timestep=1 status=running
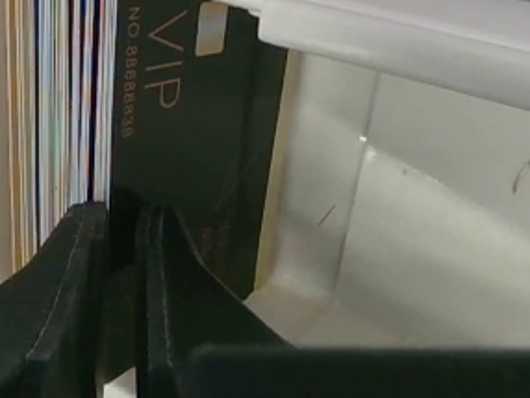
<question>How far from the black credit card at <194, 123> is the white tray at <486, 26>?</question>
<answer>6.6cm</answer>
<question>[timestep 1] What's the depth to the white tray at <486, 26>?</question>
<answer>10.4cm</answer>
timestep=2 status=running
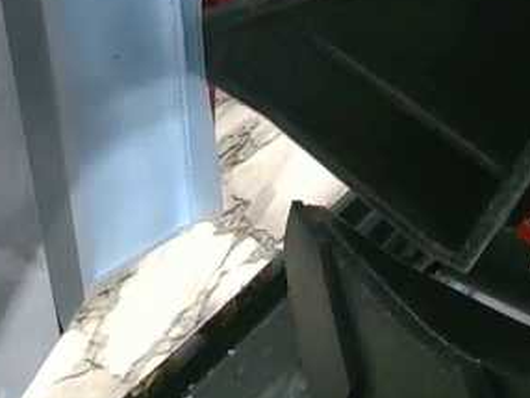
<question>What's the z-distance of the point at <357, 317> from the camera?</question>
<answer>10.9cm</answer>
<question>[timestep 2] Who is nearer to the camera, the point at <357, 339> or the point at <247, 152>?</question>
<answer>the point at <357, 339></answer>
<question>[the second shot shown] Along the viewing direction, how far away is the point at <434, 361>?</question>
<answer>8.0cm</answer>
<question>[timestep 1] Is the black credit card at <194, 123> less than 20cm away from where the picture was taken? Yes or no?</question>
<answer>yes</answer>
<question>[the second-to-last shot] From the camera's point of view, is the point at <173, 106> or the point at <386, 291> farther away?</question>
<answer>the point at <386, 291></answer>
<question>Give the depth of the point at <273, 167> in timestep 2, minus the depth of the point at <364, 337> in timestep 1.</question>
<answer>6.6cm</answer>
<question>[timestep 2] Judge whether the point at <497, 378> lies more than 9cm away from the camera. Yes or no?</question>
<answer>no</answer>
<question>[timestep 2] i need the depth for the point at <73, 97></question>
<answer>14.8cm</answer>
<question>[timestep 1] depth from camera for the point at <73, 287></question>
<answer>9.5cm</answer>
